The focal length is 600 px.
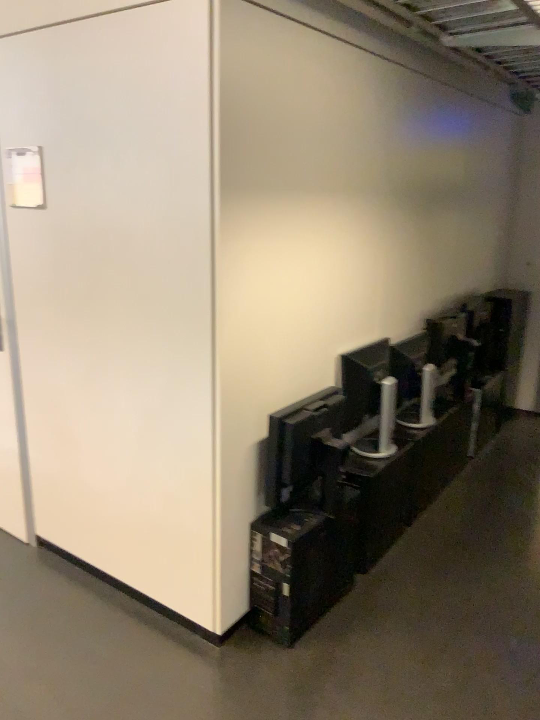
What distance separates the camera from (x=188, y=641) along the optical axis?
7.07 feet

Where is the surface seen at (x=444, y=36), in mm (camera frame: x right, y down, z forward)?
(685, -1231, 2348)

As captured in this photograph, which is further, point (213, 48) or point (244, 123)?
point (244, 123)

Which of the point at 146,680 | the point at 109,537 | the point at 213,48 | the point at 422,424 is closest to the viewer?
the point at 213,48

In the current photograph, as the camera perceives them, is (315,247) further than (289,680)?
Yes

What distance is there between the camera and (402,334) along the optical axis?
10.0ft

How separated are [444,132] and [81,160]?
74.5 inches

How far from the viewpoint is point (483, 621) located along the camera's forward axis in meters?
2.29

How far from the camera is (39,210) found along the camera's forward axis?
224 cm

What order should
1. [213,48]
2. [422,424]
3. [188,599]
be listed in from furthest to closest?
[422,424] > [188,599] > [213,48]

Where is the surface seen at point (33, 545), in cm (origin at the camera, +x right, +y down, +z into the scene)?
(-107, 88, 273)

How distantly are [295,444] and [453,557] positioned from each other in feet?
3.71

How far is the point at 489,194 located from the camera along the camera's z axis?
3.63m

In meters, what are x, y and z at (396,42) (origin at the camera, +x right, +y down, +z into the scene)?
(0.53, -1.28, 2.48)

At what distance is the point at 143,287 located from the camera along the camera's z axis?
1.98 metres

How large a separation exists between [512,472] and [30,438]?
261 cm

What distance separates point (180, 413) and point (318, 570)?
2.73 ft

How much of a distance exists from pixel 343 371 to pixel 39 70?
1548 mm

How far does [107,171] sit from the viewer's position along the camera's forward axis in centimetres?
197

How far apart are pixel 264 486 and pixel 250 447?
0.15 m

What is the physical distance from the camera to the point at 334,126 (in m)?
2.21

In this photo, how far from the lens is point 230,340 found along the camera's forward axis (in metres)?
1.94

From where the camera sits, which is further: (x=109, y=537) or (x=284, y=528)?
(x=109, y=537)
